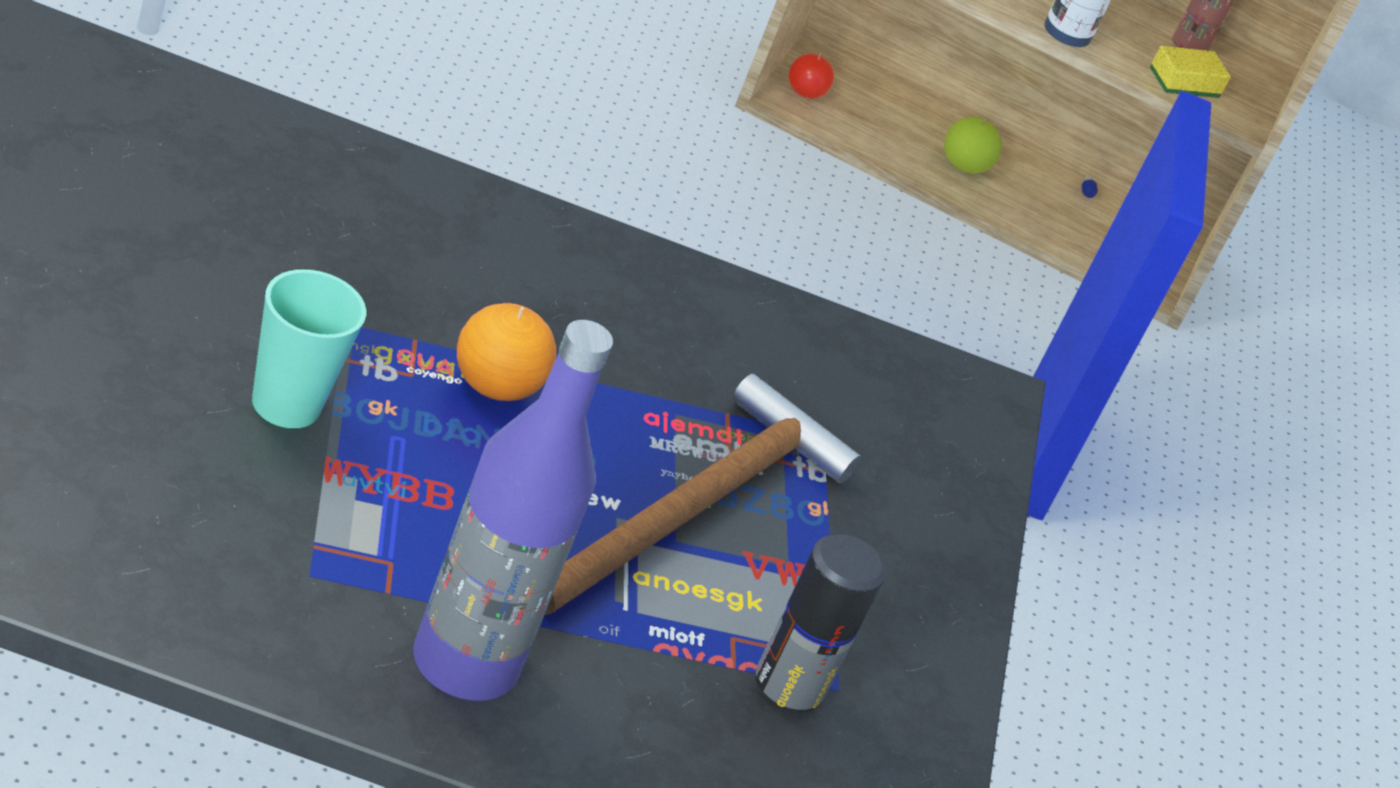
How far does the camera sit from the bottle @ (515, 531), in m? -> 1.81
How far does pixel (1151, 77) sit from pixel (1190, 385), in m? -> 0.42
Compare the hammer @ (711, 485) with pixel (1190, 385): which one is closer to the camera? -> hammer @ (711, 485)
